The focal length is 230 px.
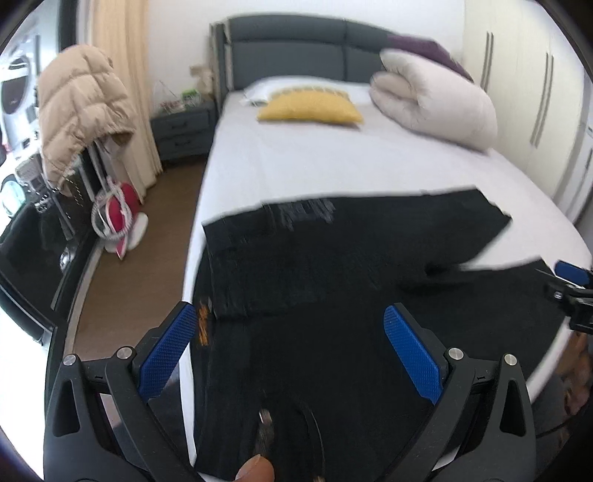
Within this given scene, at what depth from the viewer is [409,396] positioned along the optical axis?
0.681 feet

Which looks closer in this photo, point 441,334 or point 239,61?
point 441,334

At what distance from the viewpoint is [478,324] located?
0.272 metres

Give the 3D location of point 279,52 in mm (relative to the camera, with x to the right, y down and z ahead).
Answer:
(-92, -1387, 1254)

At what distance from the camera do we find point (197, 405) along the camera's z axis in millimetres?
187

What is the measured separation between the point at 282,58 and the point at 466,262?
1723 mm

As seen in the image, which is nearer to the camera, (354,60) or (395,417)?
(395,417)

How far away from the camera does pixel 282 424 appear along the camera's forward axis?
0.182 metres

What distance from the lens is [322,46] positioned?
1.247 metres

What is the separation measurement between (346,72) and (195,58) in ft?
3.883

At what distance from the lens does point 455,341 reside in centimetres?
25.6

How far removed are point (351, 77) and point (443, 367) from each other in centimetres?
196.0

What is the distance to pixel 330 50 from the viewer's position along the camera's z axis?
1270mm

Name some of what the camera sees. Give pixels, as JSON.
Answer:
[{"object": "white bed", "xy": [333, 163]}, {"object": "yellow pillow", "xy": [311, 107]}, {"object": "beige puffer jacket", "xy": [78, 111]}, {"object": "nightstand", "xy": [181, 129]}, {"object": "rolled white duvet", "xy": [434, 107]}]

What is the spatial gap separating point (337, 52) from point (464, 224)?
5.420ft

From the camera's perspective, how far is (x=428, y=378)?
6.5cm

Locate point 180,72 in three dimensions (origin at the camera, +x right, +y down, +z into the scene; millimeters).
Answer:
(-872, -1325, 1259)

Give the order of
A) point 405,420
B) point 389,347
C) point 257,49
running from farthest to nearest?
point 257,49
point 389,347
point 405,420
